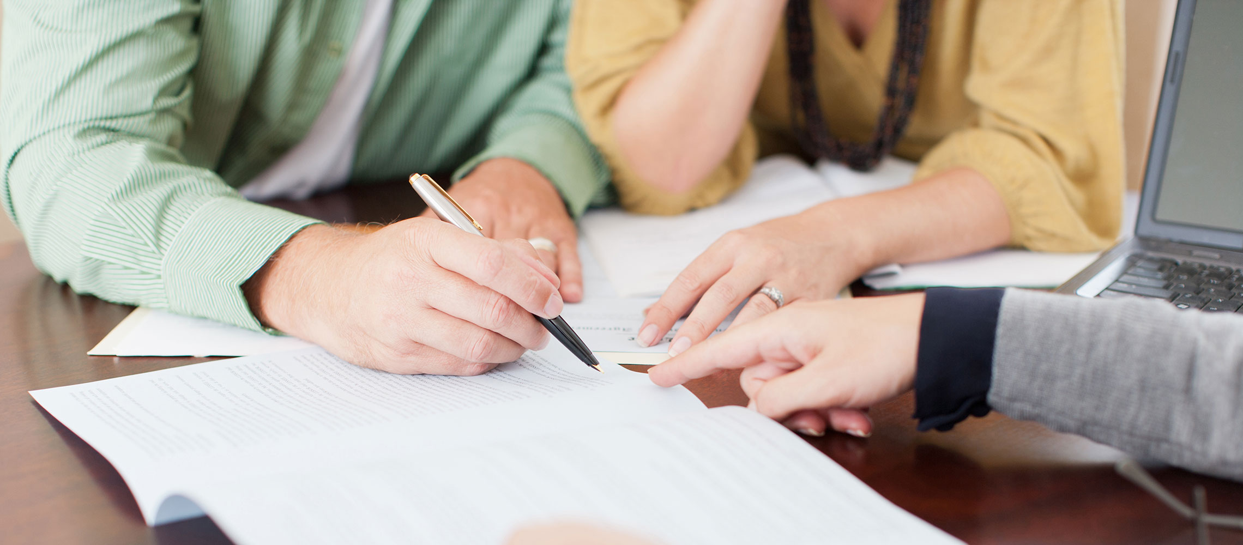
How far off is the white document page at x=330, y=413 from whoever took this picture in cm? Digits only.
44.0

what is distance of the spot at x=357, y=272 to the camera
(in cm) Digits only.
49.6

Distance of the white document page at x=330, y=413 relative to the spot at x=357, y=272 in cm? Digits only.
8.3

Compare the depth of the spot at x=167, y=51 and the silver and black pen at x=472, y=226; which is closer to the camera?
silver and black pen at x=472, y=226

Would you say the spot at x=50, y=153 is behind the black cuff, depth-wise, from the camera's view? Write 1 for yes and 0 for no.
1

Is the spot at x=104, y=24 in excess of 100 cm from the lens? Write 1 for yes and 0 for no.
0

